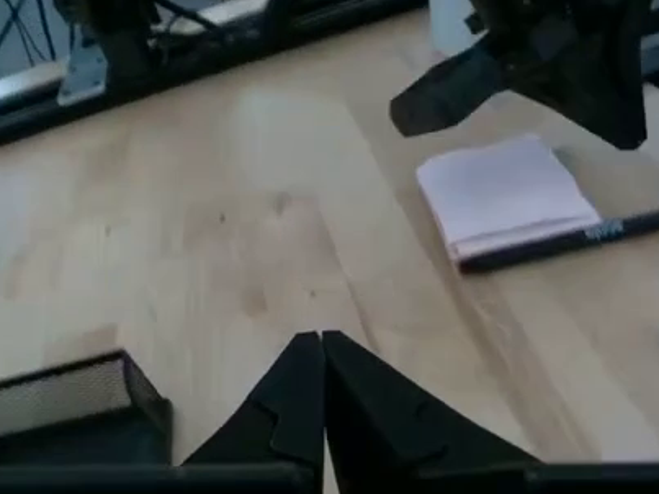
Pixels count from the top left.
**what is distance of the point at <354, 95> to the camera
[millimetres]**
about 432 mm

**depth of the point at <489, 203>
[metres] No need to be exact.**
about 0.30 m

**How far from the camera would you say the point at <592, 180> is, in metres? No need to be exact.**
about 0.32 m

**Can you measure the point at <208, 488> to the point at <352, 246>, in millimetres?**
about 285 mm

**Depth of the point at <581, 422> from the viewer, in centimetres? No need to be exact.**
about 23 cm

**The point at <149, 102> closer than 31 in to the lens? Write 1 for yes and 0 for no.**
1

